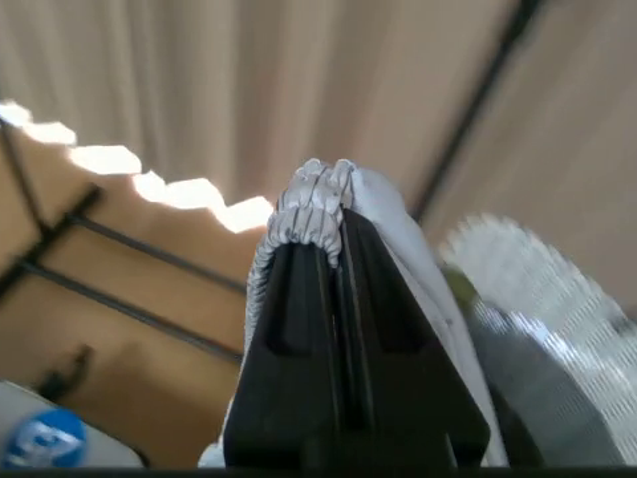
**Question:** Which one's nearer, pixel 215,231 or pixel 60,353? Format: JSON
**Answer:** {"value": "pixel 60,353"}

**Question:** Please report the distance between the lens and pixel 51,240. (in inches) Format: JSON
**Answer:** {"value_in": 36.3}

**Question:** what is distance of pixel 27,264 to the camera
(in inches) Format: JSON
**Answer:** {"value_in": 34.5}

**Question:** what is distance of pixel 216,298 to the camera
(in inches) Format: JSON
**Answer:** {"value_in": 36.3}

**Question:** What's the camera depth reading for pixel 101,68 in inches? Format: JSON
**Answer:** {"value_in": 34.9}

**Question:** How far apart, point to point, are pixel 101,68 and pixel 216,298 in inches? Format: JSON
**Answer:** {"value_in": 21.7}

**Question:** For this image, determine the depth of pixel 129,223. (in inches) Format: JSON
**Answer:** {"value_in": 38.9}

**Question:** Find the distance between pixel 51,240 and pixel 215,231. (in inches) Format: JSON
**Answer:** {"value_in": 14.3}

